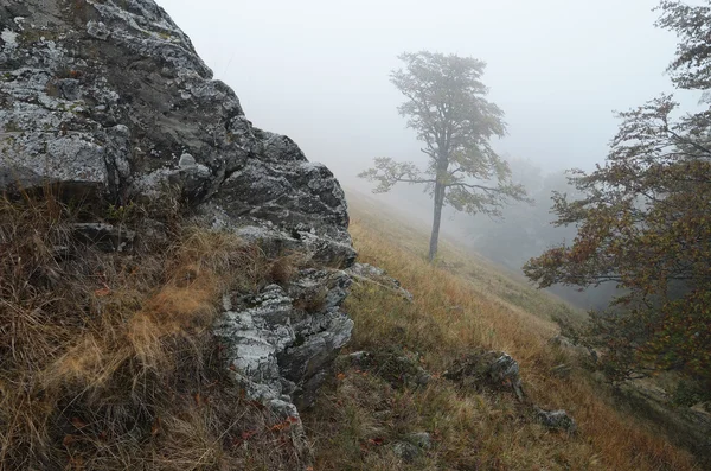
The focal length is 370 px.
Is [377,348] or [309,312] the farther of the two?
[377,348]

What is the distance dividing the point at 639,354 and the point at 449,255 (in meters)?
21.3

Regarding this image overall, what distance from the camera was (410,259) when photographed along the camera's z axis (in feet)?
40.6

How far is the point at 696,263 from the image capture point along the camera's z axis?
6930 mm

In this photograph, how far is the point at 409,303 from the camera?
22.6 feet

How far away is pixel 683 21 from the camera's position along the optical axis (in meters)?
10.5

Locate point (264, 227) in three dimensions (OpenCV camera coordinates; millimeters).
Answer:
(-1031, -94, 4191)

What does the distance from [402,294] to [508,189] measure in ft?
51.1

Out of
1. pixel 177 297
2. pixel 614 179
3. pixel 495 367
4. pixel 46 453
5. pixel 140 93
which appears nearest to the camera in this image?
pixel 46 453

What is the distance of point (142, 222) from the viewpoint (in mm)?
3402

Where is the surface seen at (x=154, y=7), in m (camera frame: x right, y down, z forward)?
(-2.52, -2.85, 4.62)

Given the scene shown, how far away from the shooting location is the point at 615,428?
21.0ft

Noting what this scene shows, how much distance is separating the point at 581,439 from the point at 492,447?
7.14 feet

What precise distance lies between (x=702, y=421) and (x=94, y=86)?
14116mm

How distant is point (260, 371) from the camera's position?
2.96 meters

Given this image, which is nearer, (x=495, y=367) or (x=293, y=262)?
(x=293, y=262)

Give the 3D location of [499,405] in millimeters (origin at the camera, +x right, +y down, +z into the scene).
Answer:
(2064, 2430, 5285)

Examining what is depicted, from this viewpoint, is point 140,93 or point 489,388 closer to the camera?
point 140,93

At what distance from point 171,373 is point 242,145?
2.66 metres

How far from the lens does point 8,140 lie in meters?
2.89

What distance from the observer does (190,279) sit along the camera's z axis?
3.33 meters

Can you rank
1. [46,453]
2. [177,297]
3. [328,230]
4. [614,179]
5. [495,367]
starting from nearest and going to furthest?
1. [46,453]
2. [177,297]
3. [328,230]
4. [495,367]
5. [614,179]

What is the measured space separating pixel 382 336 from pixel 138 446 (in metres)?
3.65
